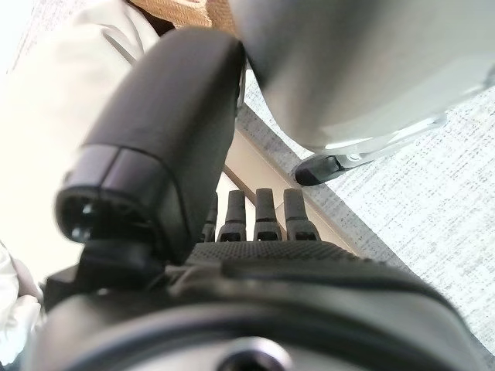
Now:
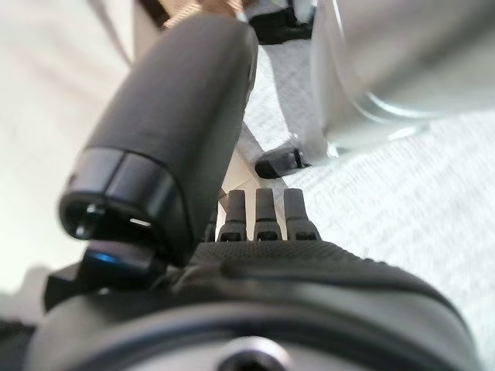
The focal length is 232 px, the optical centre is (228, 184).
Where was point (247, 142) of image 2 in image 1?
[284, 154]
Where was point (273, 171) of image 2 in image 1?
[313, 177]
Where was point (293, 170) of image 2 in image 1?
[335, 173]
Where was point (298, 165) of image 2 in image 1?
[340, 168]
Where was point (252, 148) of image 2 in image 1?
[289, 159]
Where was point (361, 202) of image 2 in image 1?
[418, 198]
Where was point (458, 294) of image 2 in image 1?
out of view
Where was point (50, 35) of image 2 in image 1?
[104, 94]
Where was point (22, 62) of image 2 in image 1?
[86, 121]
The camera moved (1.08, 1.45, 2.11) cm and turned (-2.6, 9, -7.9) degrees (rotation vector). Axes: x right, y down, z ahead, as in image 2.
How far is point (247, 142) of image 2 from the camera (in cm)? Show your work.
In image 1: (284, 154)
Lens distortion: small
With the camera's turn undone = (284, 154) rotated by (2.6, -9, 7.9) degrees = (251, 150)
Shift in y = 150 - 142 = 8 px, too small to triangulate
Depth: about 69.6 cm
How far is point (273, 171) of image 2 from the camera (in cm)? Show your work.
In image 1: (313, 177)
Lens distortion: small
With the camera's turn undone = (313, 177) rotated by (2.6, -9, 7.9) degrees = (275, 176)
Shift in y = 176 - 171 = 5 px, too small to triangulate
Depth: about 65.4 cm
